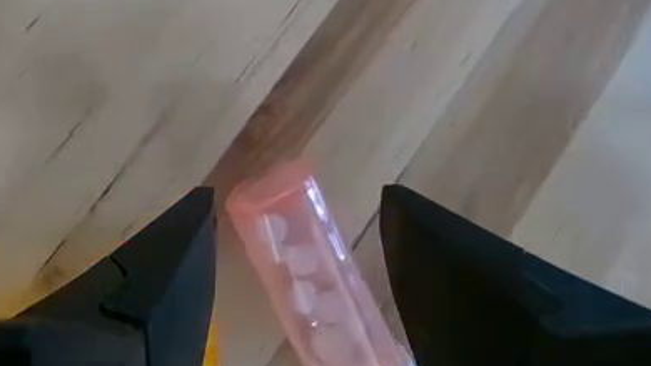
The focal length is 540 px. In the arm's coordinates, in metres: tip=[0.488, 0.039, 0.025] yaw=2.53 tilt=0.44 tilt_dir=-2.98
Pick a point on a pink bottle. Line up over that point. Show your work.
Pink bottle: at (309, 281)
Where the gripper would land: (276, 189)
Error right in the picture ≈ 0.009 m
Error up in the picture ≈ -0.023 m
Picture right, in the arm's axes = (cos(yaw), sin(yaw)) = (cos(2.53), sin(2.53)) = (-0.819, 0.574)
Picture up, in the arm's axes = (-sin(yaw), cos(yaw)) = (-0.574, -0.819)
Move = error right · picture right + error up · picture up = 0.009 · (-0.819, 0.574) + (-0.023) · (-0.574, -0.819) = (0.006, 0.024) m
Goal = tip + move = (0.488, 0.039) + (0.006, 0.024) = (0.494, 0.063) m
Length of the move = √(0.006² + 0.024²) = 0.025 m
Lined up to begin with (within 0.02 m)? 0.025 ≥ 0.02, so no
